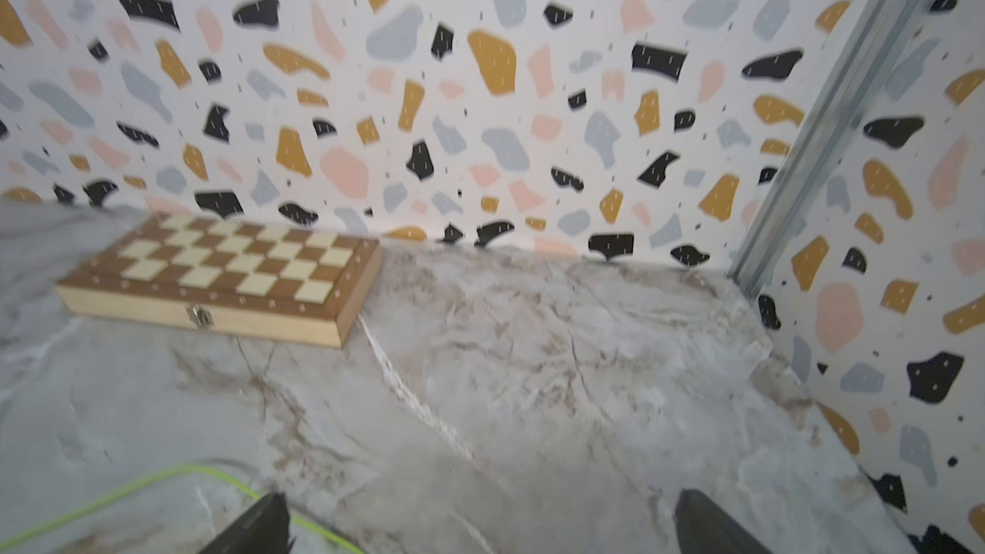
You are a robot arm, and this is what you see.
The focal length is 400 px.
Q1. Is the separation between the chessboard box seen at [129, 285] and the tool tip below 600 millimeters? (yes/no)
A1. Yes.

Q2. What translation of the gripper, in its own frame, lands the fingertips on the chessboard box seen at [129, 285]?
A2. Left: 302 millimeters, then down: 60 millimeters, then forward: 234 millimeters.

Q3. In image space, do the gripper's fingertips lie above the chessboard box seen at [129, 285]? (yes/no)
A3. No.

